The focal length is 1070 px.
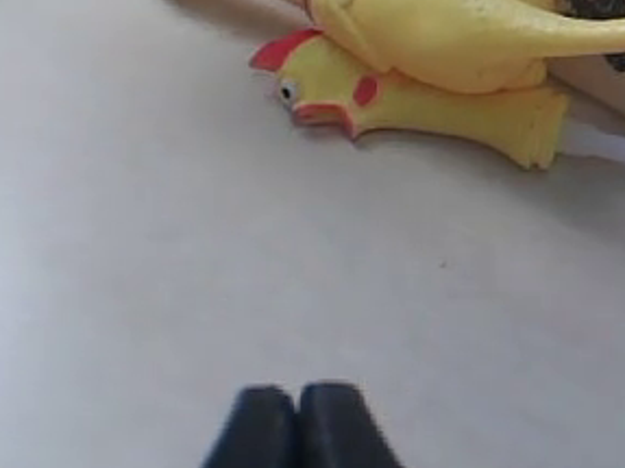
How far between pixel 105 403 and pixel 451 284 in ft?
0.530

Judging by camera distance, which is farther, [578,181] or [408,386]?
[578,181]

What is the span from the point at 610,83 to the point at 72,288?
11.19 inches

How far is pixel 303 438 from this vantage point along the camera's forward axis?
0.336 ft

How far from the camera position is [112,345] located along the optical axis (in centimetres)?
47.0

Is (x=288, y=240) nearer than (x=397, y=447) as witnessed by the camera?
No

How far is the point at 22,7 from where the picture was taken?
2.056 ft

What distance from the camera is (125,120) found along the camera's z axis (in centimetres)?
56.3

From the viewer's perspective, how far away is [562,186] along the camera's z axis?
0.528 meters

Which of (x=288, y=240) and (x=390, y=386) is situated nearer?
(x=390, y=386)

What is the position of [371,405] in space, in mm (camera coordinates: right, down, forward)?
(24, 71, 448)

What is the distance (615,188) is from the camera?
526 millimetres

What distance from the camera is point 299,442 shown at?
0.101m

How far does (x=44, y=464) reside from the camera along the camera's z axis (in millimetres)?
433

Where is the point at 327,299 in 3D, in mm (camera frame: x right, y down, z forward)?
(7, 29, 484)

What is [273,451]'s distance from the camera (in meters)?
0.100

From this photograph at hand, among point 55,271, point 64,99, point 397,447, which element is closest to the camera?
point 397,447

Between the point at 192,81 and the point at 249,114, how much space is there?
0.042 meters

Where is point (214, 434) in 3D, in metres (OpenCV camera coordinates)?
(-0.040, 0.081, 0.441)

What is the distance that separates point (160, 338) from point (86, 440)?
0.056 m

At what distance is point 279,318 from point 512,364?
0.336 feet

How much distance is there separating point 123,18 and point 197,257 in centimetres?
19.0

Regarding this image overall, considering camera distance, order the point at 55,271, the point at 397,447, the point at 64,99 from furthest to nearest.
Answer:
the point at 64,99
the point at 55,271
the point at 397,447
